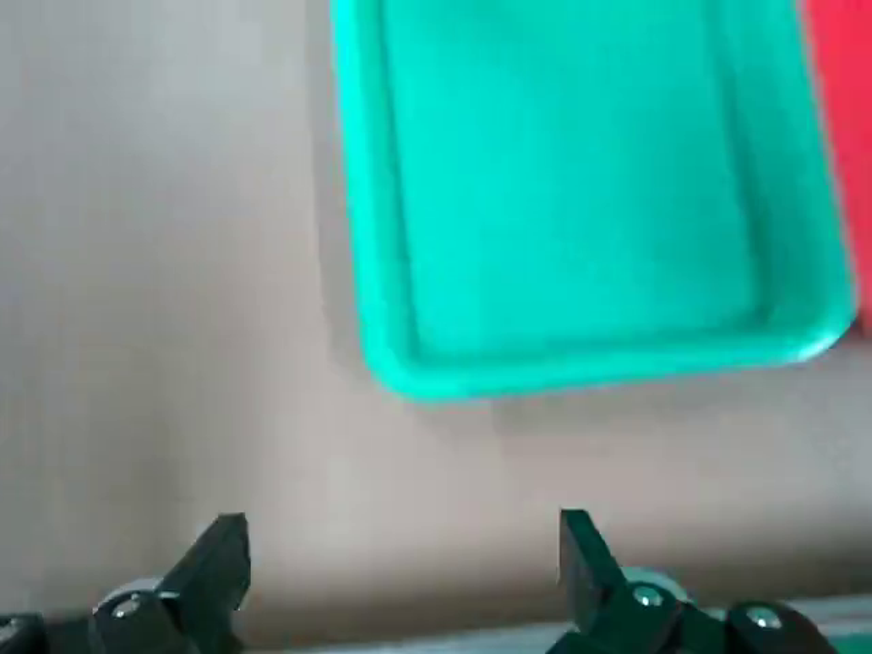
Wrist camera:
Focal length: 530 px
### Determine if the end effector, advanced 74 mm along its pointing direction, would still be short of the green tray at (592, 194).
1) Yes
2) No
1) Yes

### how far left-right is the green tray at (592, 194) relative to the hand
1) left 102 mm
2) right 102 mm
2) right 102 mm

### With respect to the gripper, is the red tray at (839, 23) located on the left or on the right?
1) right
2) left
1) right

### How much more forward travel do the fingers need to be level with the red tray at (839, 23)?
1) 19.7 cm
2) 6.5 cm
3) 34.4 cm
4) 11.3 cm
1) 19.7 cm

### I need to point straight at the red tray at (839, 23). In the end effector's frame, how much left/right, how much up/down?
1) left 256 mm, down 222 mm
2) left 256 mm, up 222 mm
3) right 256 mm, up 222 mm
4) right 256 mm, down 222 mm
3) right 256 mm, up 222 mm

